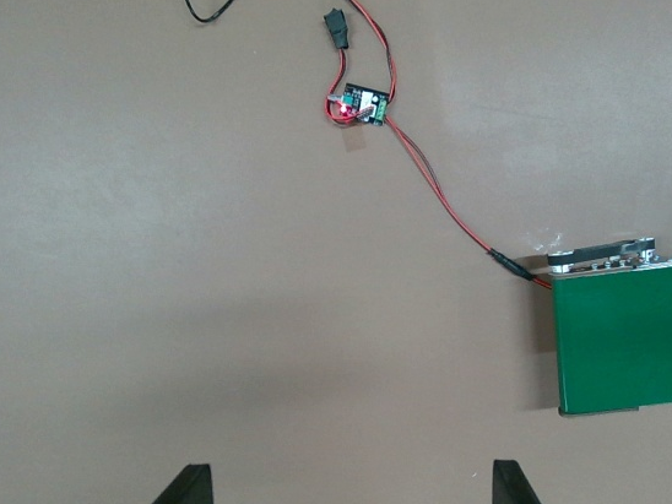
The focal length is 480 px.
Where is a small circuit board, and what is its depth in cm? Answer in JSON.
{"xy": [361, 98], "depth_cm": 51.7}
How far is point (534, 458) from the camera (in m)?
0.593
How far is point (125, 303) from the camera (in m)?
0.576
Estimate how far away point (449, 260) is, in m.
0.555
